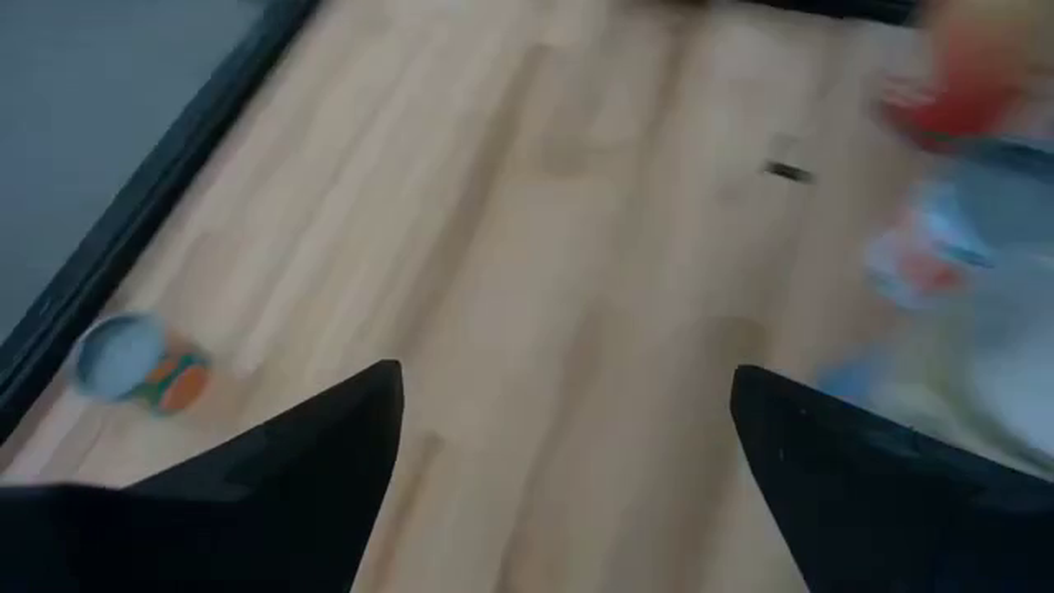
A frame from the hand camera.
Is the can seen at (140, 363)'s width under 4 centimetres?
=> nope
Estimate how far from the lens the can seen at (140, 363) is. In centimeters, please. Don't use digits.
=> thirty-seven centimetres
